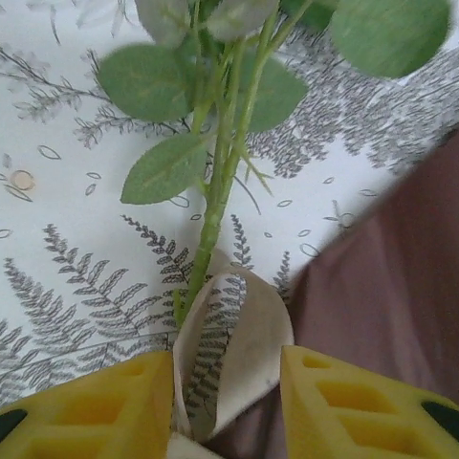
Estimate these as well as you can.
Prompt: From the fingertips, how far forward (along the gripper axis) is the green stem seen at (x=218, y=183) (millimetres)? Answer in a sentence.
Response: The green stem seen at (x=218, y=183) lies ahead of the gripper tips, along the gripper axis, by 60 millimeters.

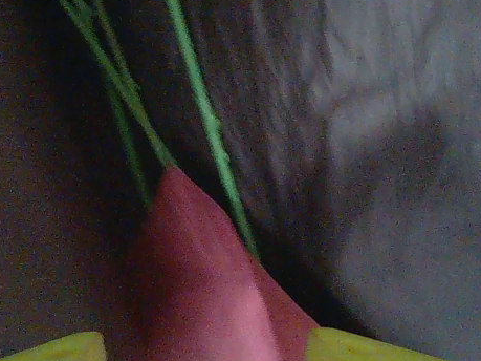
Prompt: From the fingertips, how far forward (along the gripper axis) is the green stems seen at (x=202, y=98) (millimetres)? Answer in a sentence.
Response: The green stems seen at (x=202, y=98) lies ahead of the gripper tips, along the gripper axis, by 140 millimeters.

